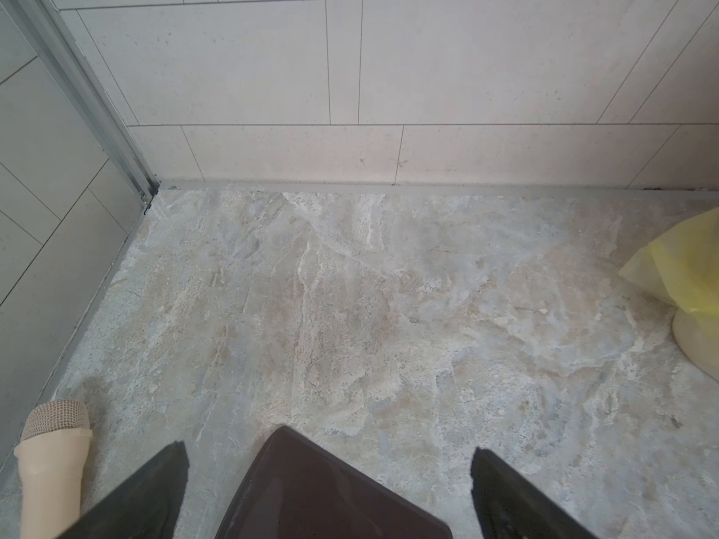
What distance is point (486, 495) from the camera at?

About 0.091 m.

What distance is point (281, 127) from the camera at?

About 0.413 m.

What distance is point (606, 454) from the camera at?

About 0.271 m.

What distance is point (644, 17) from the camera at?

About 0.343 m.

